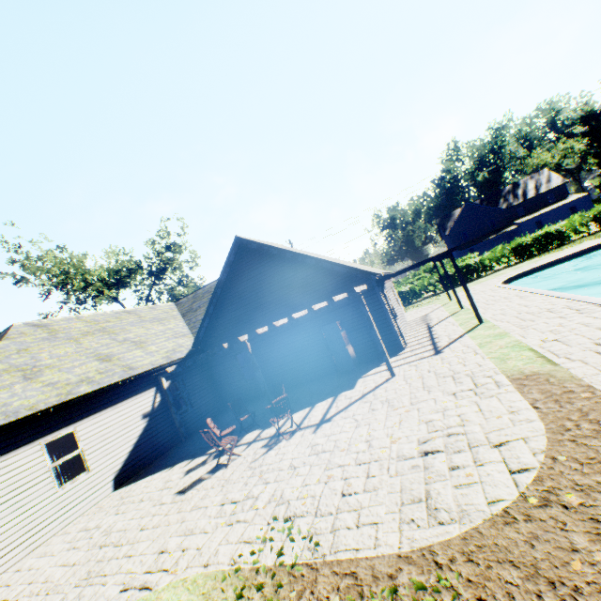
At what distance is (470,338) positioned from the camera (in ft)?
34.6

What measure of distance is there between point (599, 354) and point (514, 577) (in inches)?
209

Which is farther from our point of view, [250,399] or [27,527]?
[250,399]

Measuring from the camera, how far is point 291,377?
1476cm

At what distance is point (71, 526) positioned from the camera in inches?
342

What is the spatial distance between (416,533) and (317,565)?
51.7 inches

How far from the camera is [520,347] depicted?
317 inches

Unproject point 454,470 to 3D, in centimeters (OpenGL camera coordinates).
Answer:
(228, -253, -446)

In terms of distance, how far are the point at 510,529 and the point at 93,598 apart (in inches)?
256

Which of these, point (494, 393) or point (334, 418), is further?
point (334, 418)

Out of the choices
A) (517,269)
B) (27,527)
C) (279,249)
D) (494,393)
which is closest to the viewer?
(494,393)

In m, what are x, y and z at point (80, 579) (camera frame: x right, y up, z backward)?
(-4.22, -5.35, -5.75)

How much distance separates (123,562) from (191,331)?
44.0ft

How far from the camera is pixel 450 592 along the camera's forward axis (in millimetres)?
2889

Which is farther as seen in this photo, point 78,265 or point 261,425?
point 78,265

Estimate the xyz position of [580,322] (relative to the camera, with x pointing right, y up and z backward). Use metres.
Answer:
(7.39, -0.58, -7.92)

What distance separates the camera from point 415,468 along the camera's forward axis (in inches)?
193

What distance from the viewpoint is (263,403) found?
1394 centimetres

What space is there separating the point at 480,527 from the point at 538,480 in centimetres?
101

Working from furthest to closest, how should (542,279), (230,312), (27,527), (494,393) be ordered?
(542,279), (230,312), (27,527), (494,393)

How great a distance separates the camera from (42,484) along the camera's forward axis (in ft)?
28.7

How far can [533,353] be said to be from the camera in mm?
7461

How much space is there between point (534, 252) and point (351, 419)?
2759 cm
